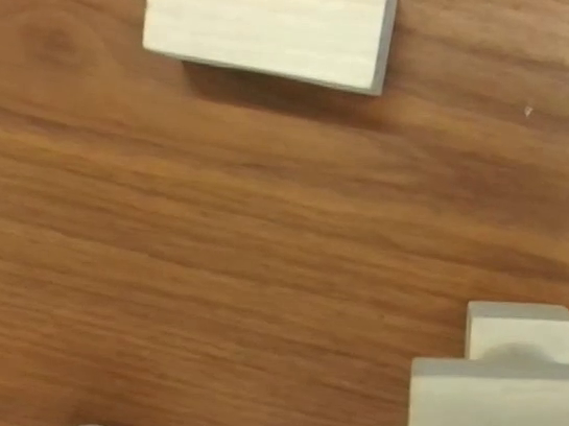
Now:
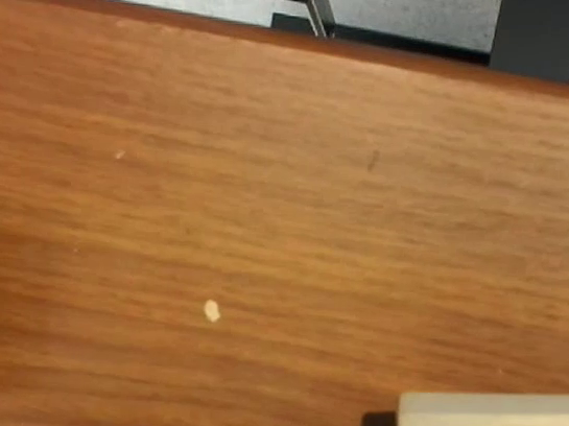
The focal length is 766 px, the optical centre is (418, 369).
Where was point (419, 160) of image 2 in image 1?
out of view
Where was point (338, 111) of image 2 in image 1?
out of view
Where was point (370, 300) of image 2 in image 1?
out of view
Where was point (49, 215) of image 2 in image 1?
out of view
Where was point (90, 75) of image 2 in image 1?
out of view
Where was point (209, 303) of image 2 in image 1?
out of view
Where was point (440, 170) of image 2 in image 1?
out of view
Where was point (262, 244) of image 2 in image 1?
out of view
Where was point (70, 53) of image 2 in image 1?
out of view
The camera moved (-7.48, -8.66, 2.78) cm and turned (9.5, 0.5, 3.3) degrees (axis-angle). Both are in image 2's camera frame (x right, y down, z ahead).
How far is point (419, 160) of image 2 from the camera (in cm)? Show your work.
Same point in image 1: out of view, so can't triangulate
Depth ≈ 20.8 cm
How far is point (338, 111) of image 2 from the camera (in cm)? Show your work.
Same point in image 1: out of view, so can't triangulate
Depth ≈ 20.8 cm
